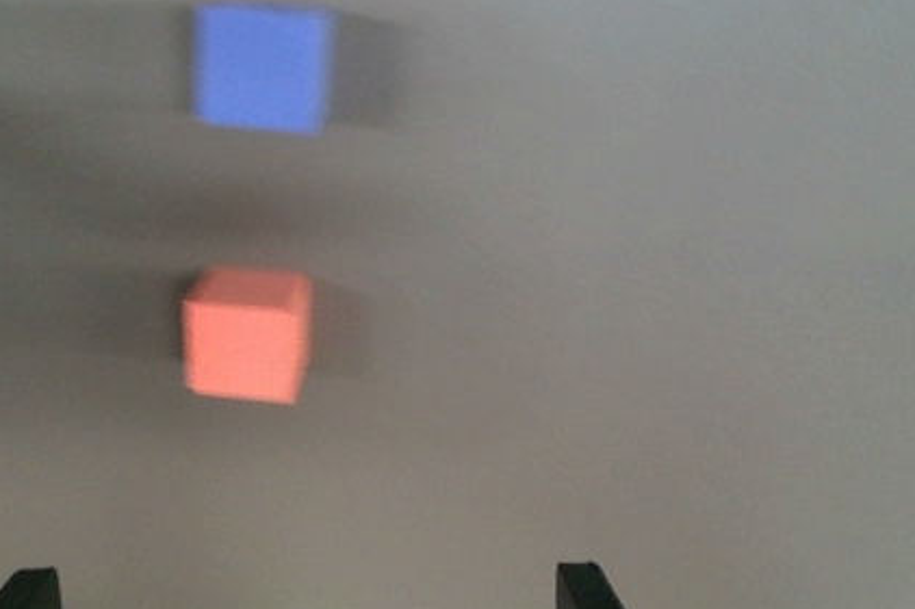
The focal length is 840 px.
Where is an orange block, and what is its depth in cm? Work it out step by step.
Position in the image: (246, 315)
Opposite edges: (240, 397), (251, 269)
Size in the image = sqrt((251 - 240)**2 + (397 - 269)**2) = 128 px
Real size ~ 8.1 cm
Depth = focal length * real size / size in the image = 840 * 8.1 / 128 = 53.2 cm
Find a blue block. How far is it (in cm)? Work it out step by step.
Position in the image: (261, 55)
Opposite edges: (258, 128), (266, 7)
Size in the image = sqrt((266 - 258)**2 + (128 - 7)**2) = 121 px
Real size ~ 6.2 cm
Depth = focal length * real size / size in the image = 840 * 6.2 / 121 = 43.0 cm
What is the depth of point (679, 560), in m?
0.598
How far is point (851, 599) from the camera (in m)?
0.596
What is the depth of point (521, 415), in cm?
56.4
